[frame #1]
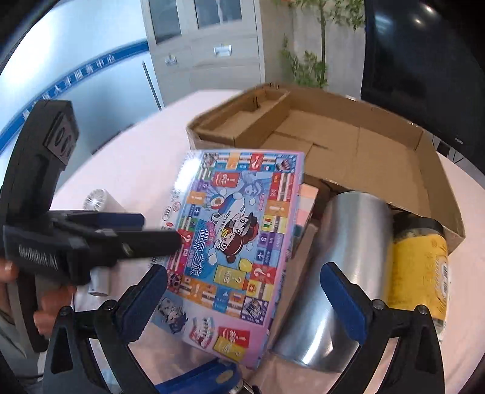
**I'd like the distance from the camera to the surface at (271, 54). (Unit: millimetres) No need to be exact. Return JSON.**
{"result_mm": 617}

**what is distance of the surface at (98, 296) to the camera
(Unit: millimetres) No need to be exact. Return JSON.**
{"result_mm": 171}

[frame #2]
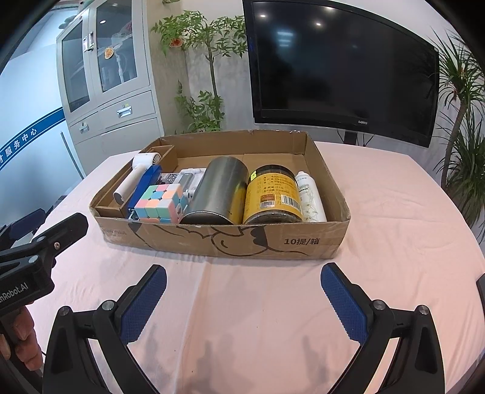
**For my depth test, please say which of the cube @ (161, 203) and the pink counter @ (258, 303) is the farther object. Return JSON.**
{"result": "cube"}

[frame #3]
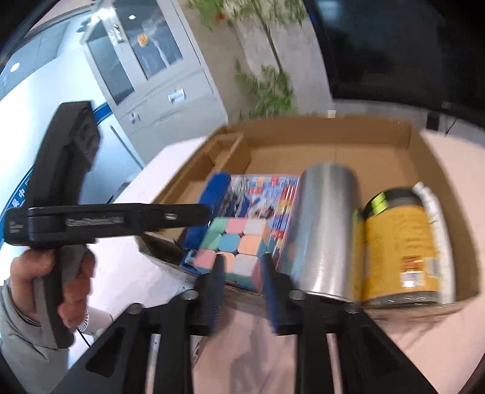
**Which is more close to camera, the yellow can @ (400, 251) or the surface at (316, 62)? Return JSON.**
{"result": "yellow can @ (400, 251)"}

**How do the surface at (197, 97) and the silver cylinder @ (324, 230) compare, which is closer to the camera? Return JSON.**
{"result": "silver cylinder @ (324, 230)"}

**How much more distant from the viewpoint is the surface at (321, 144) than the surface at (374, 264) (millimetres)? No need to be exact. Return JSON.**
{"result_mm": 242}

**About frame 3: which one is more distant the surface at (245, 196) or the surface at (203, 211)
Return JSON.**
{"result": "surface at (245, 196)"}

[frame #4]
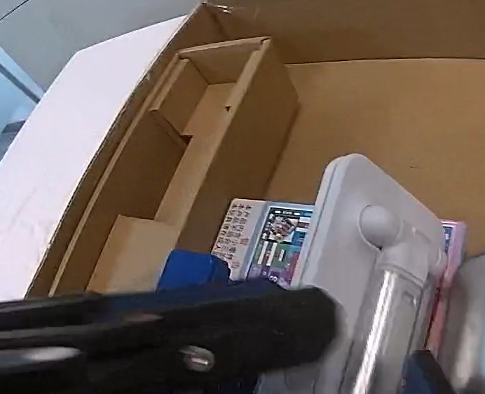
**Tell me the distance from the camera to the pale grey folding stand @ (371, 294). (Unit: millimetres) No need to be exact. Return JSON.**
{"result_mm": 136}

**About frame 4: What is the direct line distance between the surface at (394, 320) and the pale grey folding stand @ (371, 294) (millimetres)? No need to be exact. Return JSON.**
{"result_mm": 12}

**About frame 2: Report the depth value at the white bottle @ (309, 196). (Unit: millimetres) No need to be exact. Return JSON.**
{"result_mm": 278}

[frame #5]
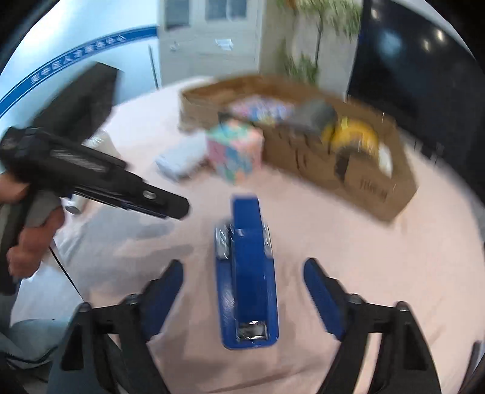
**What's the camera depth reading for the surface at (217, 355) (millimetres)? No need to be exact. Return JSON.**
{"result_mm": 137}

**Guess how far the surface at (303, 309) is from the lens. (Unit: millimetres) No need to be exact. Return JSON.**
{"result_mm": 168}

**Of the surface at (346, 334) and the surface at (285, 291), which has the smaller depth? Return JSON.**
{"result": "surface at (346, 334)"}

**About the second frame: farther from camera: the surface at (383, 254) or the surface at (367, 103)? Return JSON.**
{"result": "surface at (367, 103)"}

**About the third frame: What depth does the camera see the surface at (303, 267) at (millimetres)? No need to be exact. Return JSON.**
{"result_mm": 142}

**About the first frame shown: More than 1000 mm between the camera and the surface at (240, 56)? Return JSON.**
{"result": false}

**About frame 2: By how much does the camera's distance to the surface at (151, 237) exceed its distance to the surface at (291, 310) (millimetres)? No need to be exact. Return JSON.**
{"result_mm": 51}

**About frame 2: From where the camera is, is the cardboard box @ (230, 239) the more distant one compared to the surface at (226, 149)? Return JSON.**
{"result": false}

